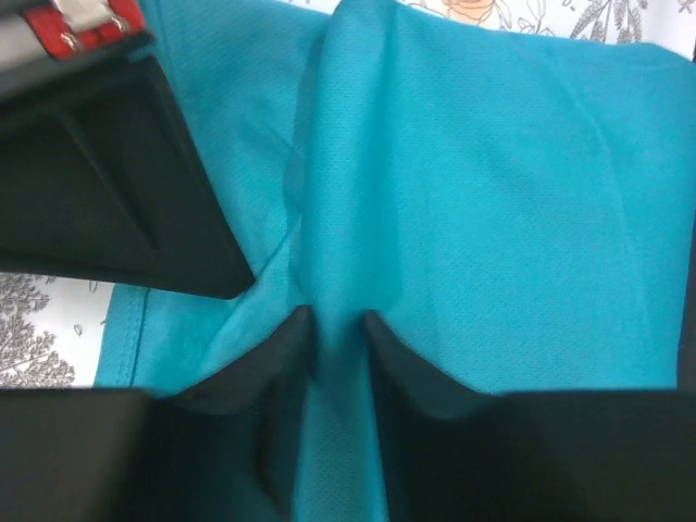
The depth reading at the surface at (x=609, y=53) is 6.2 in.
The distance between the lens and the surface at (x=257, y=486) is 2.5 in.
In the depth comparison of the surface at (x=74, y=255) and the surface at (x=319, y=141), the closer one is the surface at (x=74, y=255).
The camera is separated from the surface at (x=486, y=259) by 6.0 in.
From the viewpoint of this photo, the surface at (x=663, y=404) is 1.3 in away.
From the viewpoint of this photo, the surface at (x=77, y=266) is 4.4 in away.
